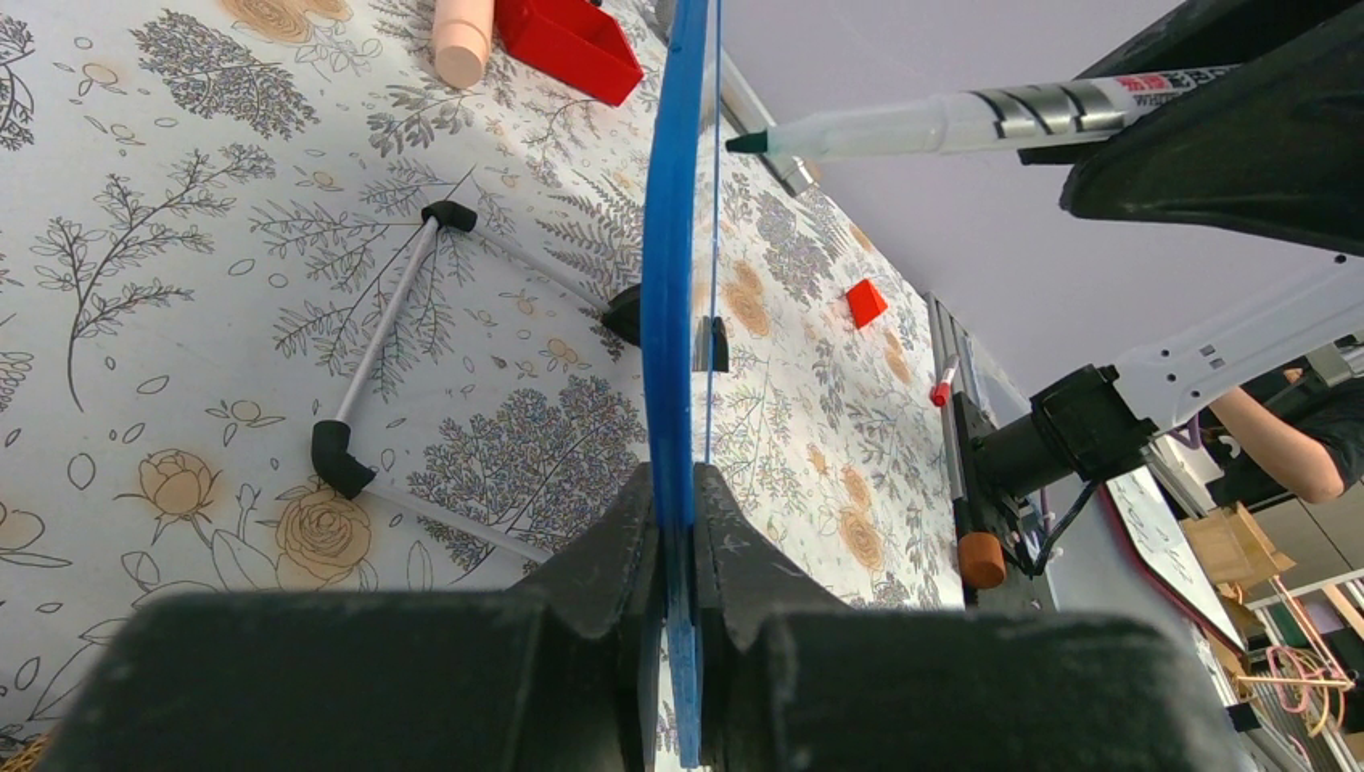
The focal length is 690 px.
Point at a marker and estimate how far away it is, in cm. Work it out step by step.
Pixel: (1054, 113)
Edges: (726, 147), (1163, 103)
Size in pixels = √((1163 − 726)² + (147 − 103)²) = 439 px
Real size ≈ 7.5 cm
Depth = focal length × real size ÷ size in pixels = 690 × 7.5 ÷ 439 = 11.8 cm
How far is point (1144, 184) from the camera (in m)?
0.121
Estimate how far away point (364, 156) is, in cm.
30.1
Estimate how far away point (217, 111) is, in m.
0.259
